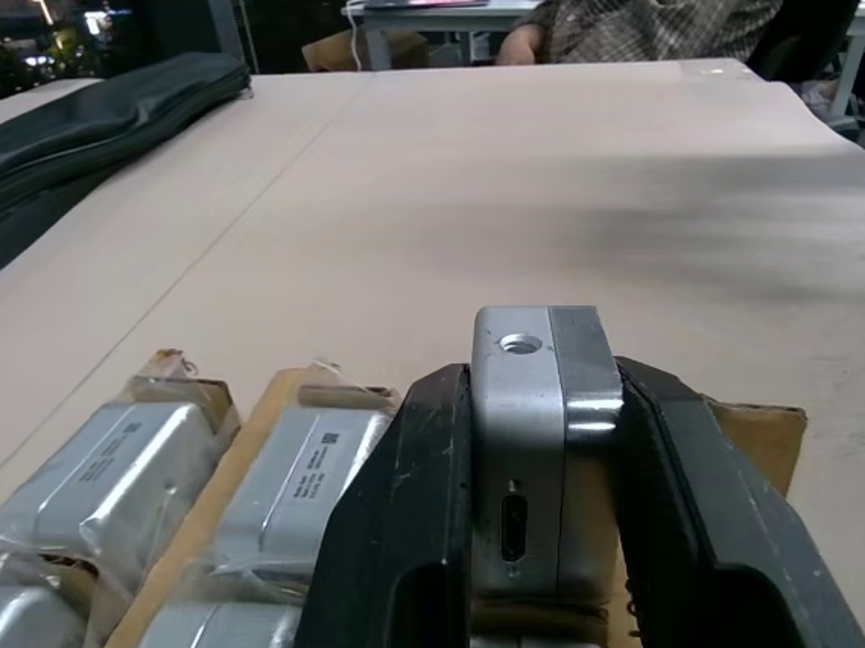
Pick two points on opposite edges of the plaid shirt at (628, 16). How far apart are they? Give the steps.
Actual size ≈ 42.2 cm
Opposite edges: (528, 16), (773, 16)
Size in pixels = 773 - 528 = 245 px
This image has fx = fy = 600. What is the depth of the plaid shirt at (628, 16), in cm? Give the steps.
Distance from the camera = focal length * actual size / size in pixels = 600 * 42.2 / 245 = 103.3 cm
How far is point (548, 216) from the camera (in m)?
0.318
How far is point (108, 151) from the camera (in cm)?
39.9
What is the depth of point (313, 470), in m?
0.113
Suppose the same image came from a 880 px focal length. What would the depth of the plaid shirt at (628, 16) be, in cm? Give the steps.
Distance from the camera = focal length * actual size / size in pixels = 880 * 42.2 / 245 = 151.6 cm
